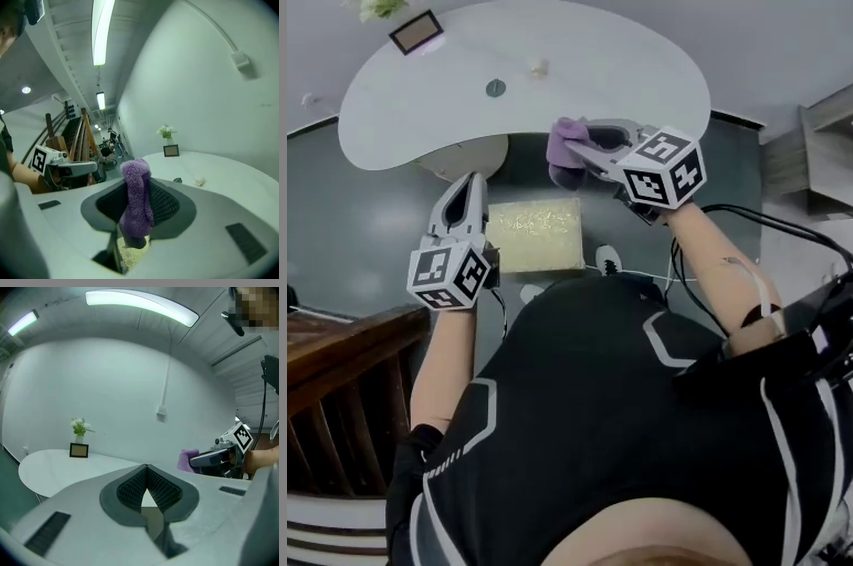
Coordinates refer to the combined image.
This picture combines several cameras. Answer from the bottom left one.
**Question:** Looking at this photo, what's the depth of the small plant located at column 79, row 427 (centimetres)? Format: JSON
**Answer:** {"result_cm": 57}

**Question:** i need the depth for pixel column 208, row 425
Report lengths in centimetres. Format: JSON
**Answer:** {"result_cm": 100}

**Question:** What's the z-distance of pixel column 182, row 455 from the camera (centimetres)? Format: JSON
**Answer:** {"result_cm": 19}

**Question:** How far into the scene is pixel column 209, row 385, counting from the camera (centimetres)? Format: JSON
**Answer:** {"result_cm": 101}

**Question:** Quick check: how far is pixel column 208, row 425 from the small plant located at column 79, row 427 (centimetres)? Format: JSON
**Answer:** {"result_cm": 155}

**Question:** Could you figure out which of pixel column 127, row 452 and pixel column 81, row 439 is farther away? Format: JSON
**Answer:** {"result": "pixel column 127, row 452"}

